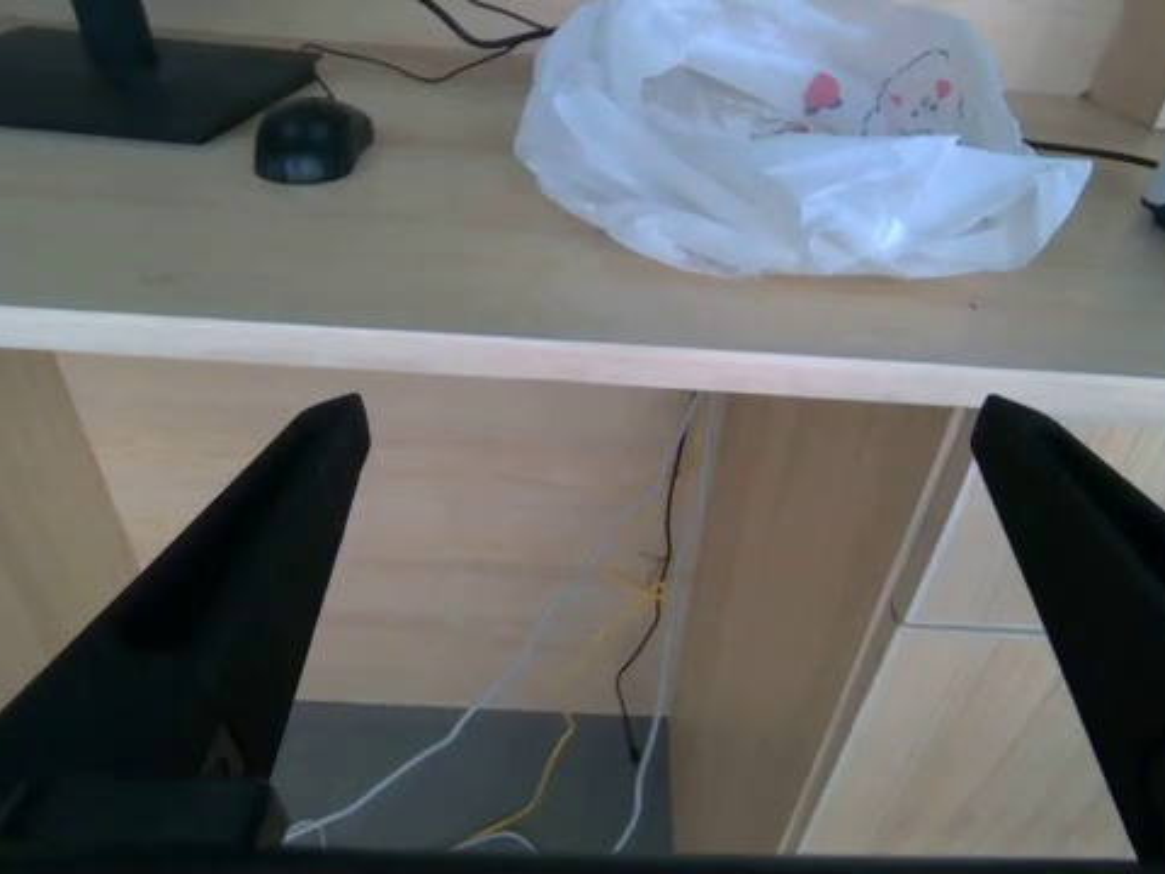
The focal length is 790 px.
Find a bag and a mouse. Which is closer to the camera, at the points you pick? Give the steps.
Bag: at (675, 137), depth ≈ 31.8 cm
Mouse: at (314, 132), depth ≈ 39.2 cm
Compare the depths: 31.8 < 39.2
Answer: bag
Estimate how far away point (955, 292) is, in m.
0.345
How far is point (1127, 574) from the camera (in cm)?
9.3
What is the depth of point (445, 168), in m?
0.416
